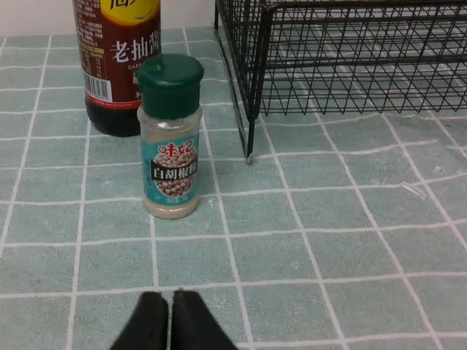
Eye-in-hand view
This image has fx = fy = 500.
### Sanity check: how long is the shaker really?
4.1 inches

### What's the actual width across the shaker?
1.3 inches

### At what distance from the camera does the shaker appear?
11.5 inches

